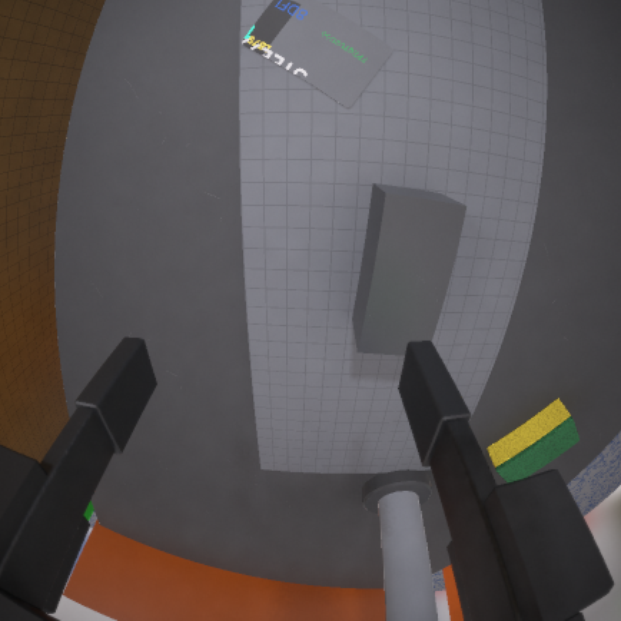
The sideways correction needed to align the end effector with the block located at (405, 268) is 7 centimetres to the right.
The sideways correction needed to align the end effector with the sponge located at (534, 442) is 27 centimetres to the right.
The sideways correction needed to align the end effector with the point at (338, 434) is 5 centimetres to the right.
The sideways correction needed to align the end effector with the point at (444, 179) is 11 centimetres to the right.
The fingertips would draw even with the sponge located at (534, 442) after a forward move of 10 centimetres.
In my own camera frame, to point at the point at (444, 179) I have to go up.
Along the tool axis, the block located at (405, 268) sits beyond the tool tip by 9 centimetres.
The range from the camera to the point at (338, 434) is 31 centimetres.
